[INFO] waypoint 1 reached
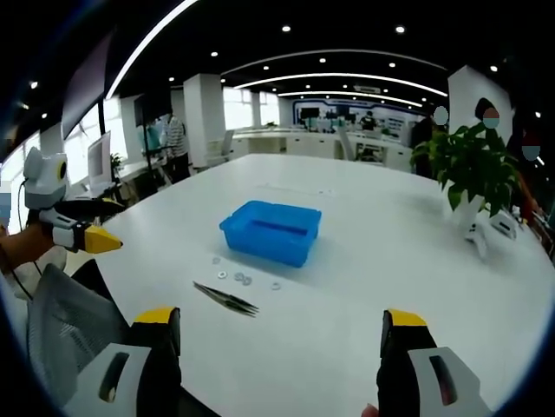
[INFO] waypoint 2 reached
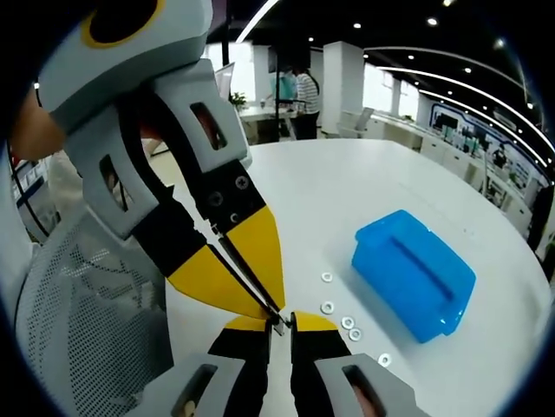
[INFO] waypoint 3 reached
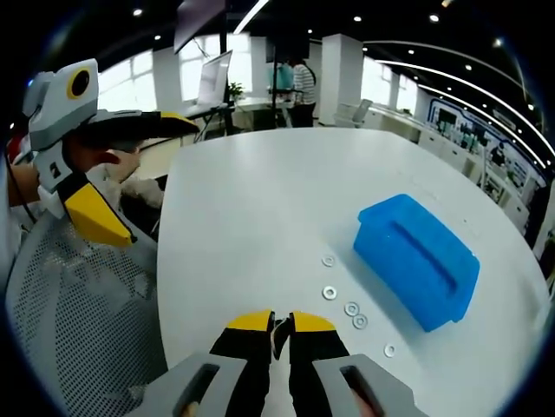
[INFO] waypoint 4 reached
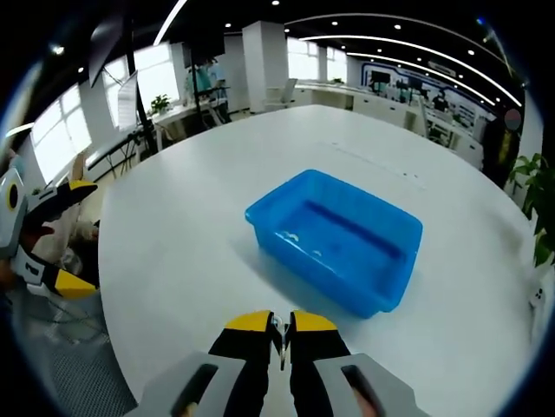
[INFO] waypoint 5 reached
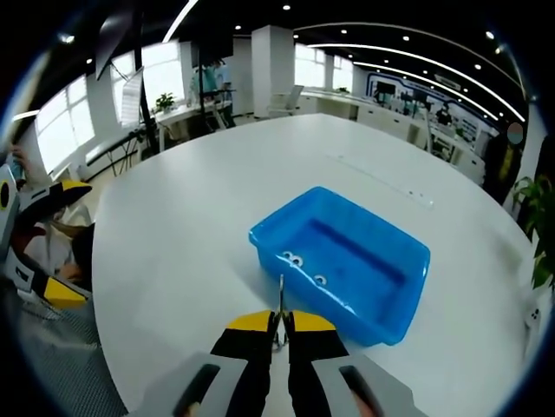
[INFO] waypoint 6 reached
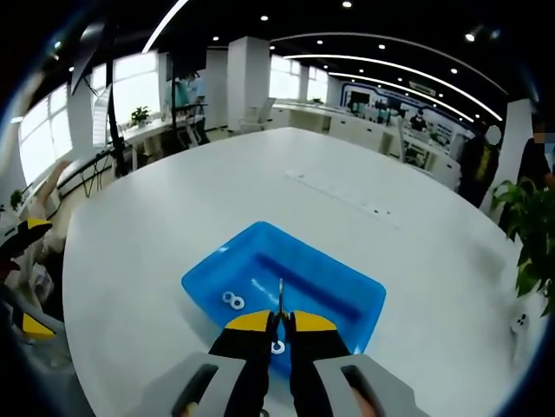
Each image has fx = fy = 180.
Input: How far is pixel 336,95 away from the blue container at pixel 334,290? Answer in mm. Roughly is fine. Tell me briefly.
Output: Around 7048 mm, point to point.
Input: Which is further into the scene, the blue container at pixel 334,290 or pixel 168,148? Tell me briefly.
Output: Pixel 168,148 is further.
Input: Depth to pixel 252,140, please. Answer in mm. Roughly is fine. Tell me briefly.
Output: About 723 mm from the camera.
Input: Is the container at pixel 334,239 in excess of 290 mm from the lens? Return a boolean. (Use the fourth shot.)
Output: False
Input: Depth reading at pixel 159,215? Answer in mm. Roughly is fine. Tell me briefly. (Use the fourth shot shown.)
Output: It's 276 mm away.
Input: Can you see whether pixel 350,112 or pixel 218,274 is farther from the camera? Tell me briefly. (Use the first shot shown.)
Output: Pixel 350,112 sits farther back.
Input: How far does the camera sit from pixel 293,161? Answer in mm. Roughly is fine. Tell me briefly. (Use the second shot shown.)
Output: Roughly 530 mm from the viewpoint.
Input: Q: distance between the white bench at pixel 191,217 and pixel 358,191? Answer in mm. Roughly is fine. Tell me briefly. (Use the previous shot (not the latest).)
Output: 303 mm
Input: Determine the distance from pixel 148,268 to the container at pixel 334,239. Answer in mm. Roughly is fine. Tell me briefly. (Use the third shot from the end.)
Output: They're about 253 mm apart.
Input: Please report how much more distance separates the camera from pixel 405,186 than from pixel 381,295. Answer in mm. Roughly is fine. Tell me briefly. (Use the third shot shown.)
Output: 189 mm.
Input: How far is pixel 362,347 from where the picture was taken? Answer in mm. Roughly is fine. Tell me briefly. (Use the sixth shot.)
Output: Pixel 362,347 sits about 110 mm away.
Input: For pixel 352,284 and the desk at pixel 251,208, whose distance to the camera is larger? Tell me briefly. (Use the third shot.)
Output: The desk at pixel 251,208, I'd say.
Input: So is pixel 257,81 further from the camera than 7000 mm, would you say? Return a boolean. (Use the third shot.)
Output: False
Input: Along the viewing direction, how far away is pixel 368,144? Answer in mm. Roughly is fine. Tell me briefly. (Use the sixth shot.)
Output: The camera is 2085 mm from pixel 368,144.
